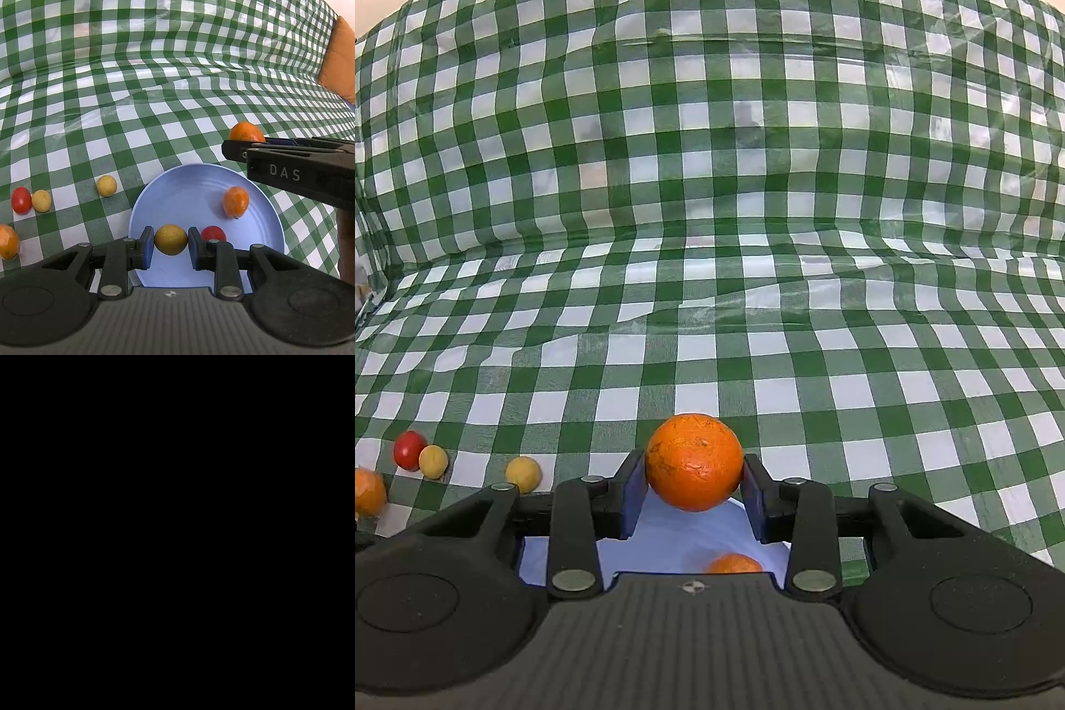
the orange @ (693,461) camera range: 13.1 cm
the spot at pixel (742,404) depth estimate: 31.1 cm
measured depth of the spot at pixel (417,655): 3.0 cm
